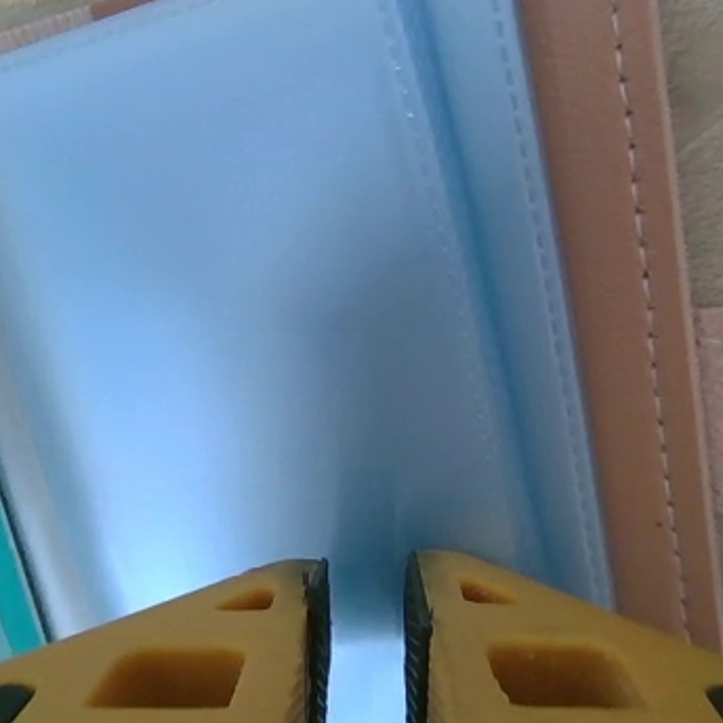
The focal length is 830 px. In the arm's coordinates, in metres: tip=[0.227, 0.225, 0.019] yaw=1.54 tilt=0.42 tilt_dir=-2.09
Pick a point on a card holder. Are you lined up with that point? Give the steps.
Card holder: at (633, 215)
Spot straight below the gripper: (382, 573)
Gap right in the picture ≈ 0.025 m
Gap up in the picture ≈ 0.044 m
Picture right, in the arm's axes = (cos(yaw), sin(yaw)) = (cos(1.54), sin(1.54)) = (0.031, 1.000)
Picture up, in the arm's axes = (-sin(yaw), cos(yaw)) = (-1.000, 0.031)
Move = gap right × picture right + gap up × picture up = 0.025 × (0.031, 1.000) + 0.044 × (-1.000, 0.031) = (-0.043, 0.026) m
Target = tip + move = (0.227, 0.225) + (-0.043, 0.026) = (0.184, 0.251) m
Length of the move = √((-0.043)² + 0.026²) = 0.050 m
Lined up (within 0.02 m)? 0.050 ≥ 0.02, so no
